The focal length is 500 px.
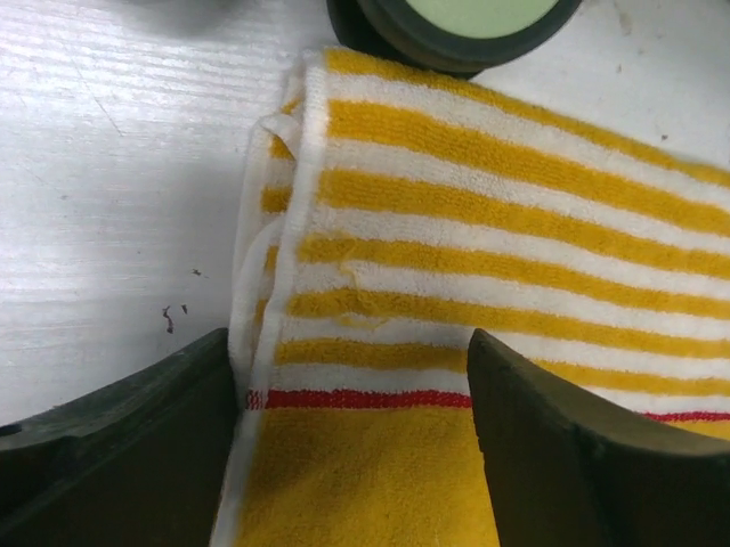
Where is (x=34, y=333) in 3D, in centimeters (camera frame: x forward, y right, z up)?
(13.0, -8.8, -1.6)

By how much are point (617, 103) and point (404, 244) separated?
100 mm

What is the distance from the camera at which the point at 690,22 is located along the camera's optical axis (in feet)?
0.571

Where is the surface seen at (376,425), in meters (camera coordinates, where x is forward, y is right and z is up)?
(0.146, 0.004, -0.045)

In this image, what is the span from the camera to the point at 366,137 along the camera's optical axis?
0.406ft

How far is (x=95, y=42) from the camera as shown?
12.0cm

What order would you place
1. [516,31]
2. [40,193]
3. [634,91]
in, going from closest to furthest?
[516,31] < [40,193] < [634,91]

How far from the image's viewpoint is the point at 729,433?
20.5cm

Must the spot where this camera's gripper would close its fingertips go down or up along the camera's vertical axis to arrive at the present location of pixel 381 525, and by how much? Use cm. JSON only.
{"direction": "down", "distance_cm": 6.0}

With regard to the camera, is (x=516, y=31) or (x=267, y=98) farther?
(x=267, y=98)

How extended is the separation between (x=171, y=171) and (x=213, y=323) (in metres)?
0.045

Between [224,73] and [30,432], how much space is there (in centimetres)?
9.7

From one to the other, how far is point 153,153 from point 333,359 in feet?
0.240

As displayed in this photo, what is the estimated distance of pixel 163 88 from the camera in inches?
5.00

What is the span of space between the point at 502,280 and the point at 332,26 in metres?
0.089

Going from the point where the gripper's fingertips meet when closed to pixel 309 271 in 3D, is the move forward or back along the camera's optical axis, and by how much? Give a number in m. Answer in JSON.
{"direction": "back", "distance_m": 0.020}

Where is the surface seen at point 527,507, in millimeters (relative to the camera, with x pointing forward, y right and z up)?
(90, 30, -43)

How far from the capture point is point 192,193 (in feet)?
0.443

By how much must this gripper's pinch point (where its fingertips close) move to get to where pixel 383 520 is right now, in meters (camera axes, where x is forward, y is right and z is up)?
(0.002, 0.011, -0.058)

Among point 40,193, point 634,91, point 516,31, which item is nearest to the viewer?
point 516,31

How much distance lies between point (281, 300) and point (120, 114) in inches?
2.46

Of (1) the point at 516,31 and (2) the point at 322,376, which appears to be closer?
(1) the point at 516,31

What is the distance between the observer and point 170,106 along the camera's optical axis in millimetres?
129

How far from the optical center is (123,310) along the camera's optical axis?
13.6 centimetres

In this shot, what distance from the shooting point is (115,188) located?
0.129 metres

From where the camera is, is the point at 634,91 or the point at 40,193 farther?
the point at 634,91

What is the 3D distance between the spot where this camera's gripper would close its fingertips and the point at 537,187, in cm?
7.3
